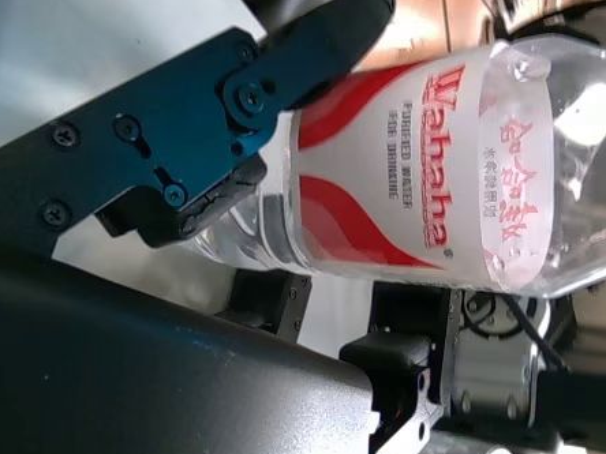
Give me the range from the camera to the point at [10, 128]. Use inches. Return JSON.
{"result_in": 5.4}
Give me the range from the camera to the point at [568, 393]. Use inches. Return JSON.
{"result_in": 9.7}
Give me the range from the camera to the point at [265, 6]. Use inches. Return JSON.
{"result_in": 12.7}
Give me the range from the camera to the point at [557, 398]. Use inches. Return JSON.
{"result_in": 9.8}
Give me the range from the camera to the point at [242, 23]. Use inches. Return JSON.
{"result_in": 7.8}
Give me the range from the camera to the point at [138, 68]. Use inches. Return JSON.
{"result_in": 6.5}
